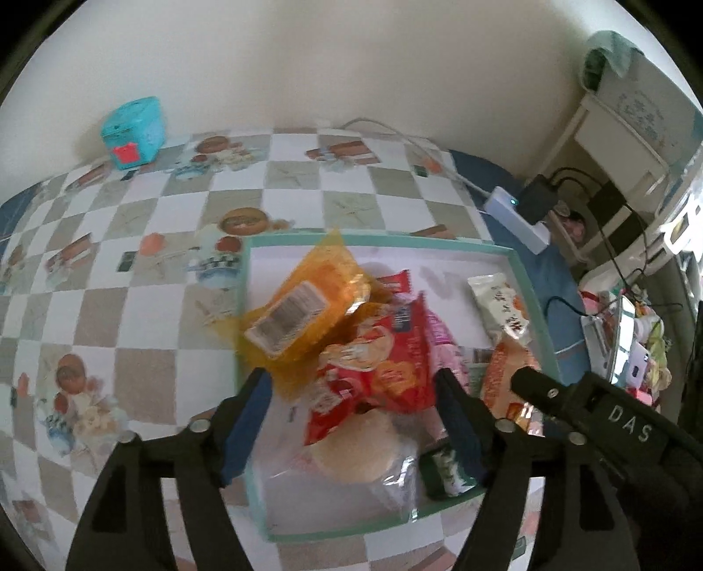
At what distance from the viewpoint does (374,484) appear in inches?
6.20

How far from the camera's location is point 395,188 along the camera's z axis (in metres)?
0.318

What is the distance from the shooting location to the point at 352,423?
0.485 ft

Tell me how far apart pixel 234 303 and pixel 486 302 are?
232mm

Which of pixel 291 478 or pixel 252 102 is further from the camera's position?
pixel 252 102

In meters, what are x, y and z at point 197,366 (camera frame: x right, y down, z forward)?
(-0.117, 0.050, 0.180)

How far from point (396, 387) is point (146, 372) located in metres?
0.190

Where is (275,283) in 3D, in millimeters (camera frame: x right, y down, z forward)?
(-63, -15, 221)

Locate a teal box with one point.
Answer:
(132,132)

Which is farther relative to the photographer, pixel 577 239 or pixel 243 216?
pixel 577 239

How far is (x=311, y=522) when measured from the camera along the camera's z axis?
0.470 feet

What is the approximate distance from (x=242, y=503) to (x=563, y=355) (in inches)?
14.78

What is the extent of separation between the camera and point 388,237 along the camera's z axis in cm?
23.9

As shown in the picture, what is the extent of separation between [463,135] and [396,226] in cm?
29.4

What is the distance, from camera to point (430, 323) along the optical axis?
0.168 metres

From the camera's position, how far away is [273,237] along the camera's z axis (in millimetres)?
212

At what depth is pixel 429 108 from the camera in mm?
345

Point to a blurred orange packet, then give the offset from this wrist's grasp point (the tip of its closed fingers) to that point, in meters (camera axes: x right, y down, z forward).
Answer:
(303, 316), offset (-0.027, -0.026, 0.021)

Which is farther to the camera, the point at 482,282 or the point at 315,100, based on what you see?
the point at 315,100

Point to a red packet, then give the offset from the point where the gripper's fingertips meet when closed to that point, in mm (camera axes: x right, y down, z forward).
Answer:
[377, 365], offset (14, -1, 8)
